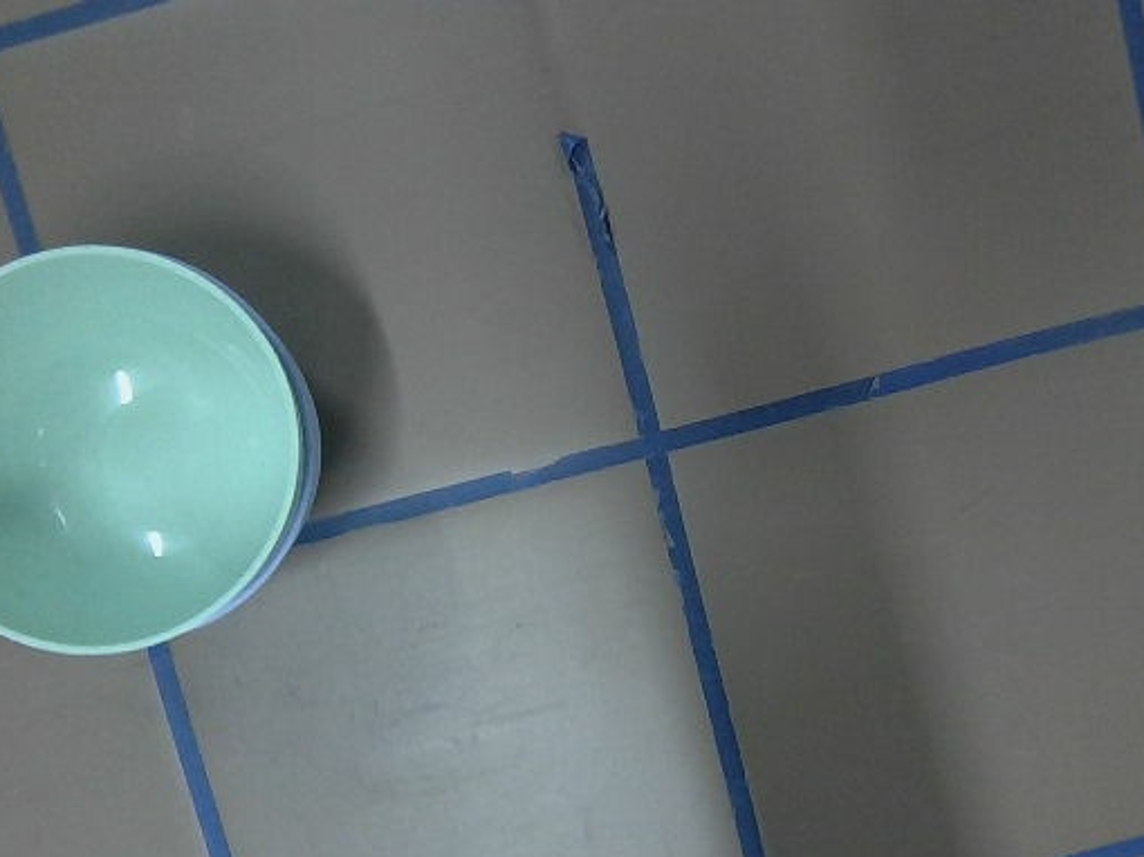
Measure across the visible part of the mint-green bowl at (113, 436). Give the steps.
Actual size ≈ 15.0 cm
Opposite edges: (112, 247), (112, 651)
Size in the image = 651 - 247 = 404 px
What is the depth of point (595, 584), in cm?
47.0
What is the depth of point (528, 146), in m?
0.45
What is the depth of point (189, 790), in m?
0.48
